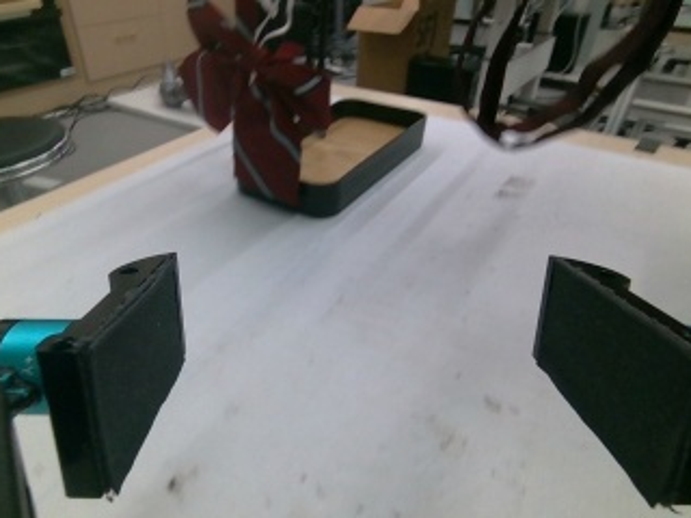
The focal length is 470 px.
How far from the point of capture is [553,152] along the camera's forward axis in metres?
0.485

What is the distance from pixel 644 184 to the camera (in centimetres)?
43.3

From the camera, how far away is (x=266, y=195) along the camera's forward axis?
358 mm

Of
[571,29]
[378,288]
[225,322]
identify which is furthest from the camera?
[571,29]

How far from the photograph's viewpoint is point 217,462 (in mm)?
192

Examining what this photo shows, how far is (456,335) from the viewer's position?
262 millimetres

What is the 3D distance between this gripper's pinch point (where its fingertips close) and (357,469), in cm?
11.3

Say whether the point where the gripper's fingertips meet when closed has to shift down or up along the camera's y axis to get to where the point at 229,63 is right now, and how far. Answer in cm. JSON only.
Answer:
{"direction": "up", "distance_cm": 14.1}

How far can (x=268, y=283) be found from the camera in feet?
0.948

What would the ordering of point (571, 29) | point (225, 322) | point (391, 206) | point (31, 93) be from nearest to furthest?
point (225, 322)
point (391, 206)
point (31, 93)
point (571, 29)

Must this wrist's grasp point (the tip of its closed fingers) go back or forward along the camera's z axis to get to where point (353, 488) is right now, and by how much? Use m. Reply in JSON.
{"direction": "forward", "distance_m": 0.073}

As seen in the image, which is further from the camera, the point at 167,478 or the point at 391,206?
the point at 391,206

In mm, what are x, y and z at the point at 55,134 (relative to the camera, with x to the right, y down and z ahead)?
(-668, -286, 1028)

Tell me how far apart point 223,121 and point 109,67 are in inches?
102.37

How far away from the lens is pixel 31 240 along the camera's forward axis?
0.314 m

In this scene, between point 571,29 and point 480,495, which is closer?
point 480,495

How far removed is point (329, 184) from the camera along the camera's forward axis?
1.110 ft

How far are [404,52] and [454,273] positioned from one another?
202.6 cm

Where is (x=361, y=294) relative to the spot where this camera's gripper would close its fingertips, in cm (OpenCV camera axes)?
(0.8, 1.4, 17.2)

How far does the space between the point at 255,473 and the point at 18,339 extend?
139mm

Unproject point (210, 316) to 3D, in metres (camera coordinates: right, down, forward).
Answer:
(-0.077, 0.033, 0.263)

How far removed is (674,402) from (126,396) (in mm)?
82

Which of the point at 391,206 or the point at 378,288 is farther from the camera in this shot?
the point at 391,206

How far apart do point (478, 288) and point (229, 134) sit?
312 mm

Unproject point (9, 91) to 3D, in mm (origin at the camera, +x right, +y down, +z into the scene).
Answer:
(-1613, -805, 2126)

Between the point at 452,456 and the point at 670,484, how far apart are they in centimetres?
14.1

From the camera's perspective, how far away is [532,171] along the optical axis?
17.48 inches
